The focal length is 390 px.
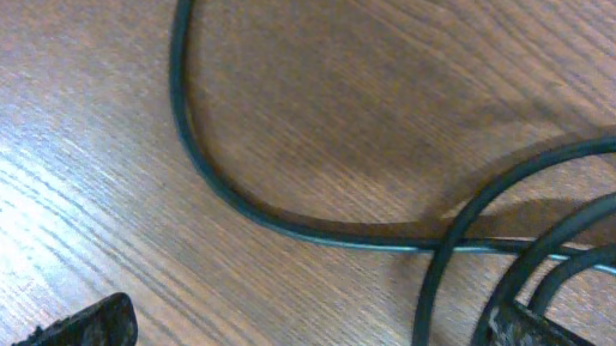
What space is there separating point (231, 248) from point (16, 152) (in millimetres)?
106

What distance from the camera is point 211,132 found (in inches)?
6.29

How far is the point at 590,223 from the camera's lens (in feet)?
0.433

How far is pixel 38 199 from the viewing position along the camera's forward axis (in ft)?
0.557

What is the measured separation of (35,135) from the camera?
17.1 centimetres

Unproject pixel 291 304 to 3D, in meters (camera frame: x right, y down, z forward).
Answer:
(-0.006, 0.052, 0.153)

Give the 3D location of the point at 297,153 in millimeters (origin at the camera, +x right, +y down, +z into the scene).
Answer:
(-4, -8, 154)

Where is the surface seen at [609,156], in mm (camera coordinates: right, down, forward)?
(110, -6, 138)

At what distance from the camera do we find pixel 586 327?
137 millimetres

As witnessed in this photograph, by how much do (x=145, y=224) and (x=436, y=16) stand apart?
0.471 ft

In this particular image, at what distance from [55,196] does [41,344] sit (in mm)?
120

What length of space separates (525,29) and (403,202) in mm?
80

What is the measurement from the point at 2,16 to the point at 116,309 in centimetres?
16.3

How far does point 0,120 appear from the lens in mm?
174

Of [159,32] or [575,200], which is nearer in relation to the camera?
[575,200]

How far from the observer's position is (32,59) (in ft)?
0.567

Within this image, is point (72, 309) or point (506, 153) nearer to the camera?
point (506, 153)

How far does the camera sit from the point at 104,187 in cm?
16.6

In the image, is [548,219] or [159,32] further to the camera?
[159,32]

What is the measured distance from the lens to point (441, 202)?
146mm

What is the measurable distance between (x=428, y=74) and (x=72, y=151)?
0.151 metres
